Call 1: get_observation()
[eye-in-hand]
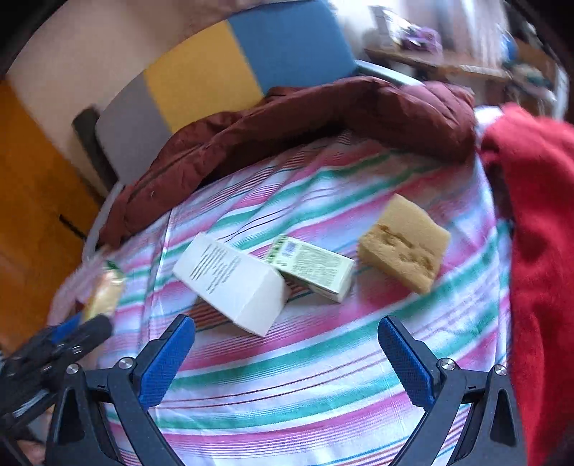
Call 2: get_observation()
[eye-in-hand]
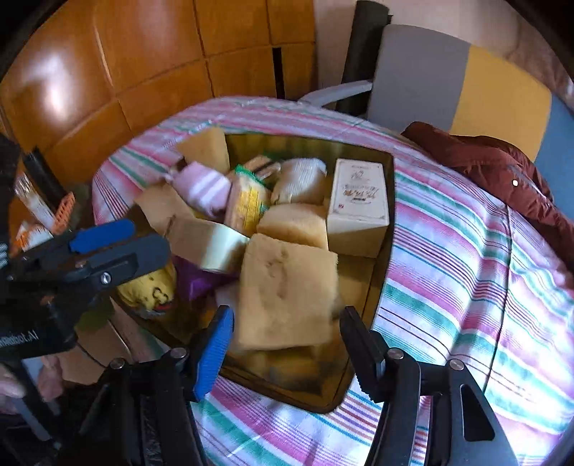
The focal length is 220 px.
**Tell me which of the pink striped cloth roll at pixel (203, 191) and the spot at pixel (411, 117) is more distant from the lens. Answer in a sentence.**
It's the spot at pixel (411, 117).

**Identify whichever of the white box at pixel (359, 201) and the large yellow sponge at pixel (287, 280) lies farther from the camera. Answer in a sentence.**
I'd go with the white box.

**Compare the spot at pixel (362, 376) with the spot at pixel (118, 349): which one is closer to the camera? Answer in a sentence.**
The closer one is the spot at pixel (362, 376).

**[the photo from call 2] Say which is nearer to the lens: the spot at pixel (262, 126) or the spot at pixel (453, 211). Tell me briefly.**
Looks like the spot at pixel (453, 211).

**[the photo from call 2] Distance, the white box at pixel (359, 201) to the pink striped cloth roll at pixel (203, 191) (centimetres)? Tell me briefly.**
Around 15 cm.

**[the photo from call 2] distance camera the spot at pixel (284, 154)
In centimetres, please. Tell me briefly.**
Estimated at 30 cm.

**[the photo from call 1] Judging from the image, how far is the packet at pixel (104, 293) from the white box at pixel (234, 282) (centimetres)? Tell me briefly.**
~10 cm

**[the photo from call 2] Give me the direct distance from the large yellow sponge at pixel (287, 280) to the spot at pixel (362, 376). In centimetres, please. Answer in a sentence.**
I'd say 8 cm.

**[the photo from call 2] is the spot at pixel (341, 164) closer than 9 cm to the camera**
no

